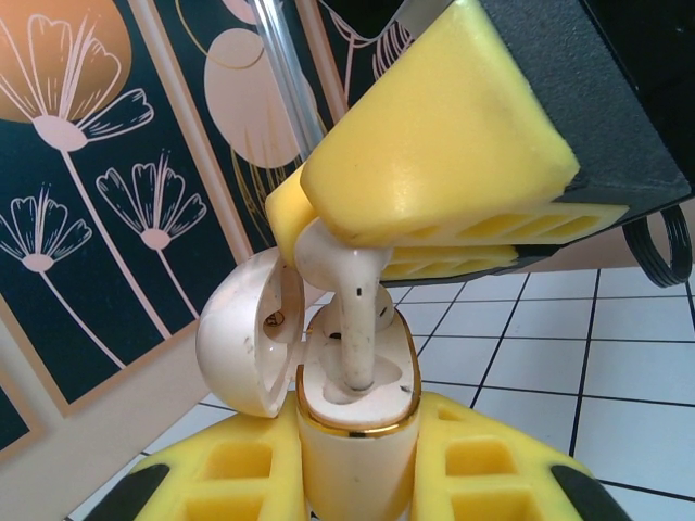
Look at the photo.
[request] Say the depth of the surface at (331, 342). Measure in m. No need to be exact.
[reply] ~0.08 meters
[request] Say the depth of the surface at (16, 252). Measure in m. No need to be exact.
[reply] ~0.48 meters
[request] Say the depth of the charging case located at (353, 468). Measure in m. No need to be exact.
[reply] ~0.07 meters
[request] Say the depth of the surface at (536, 411). Measure in m. No need to be exact.
[reply] ~0.42 meters
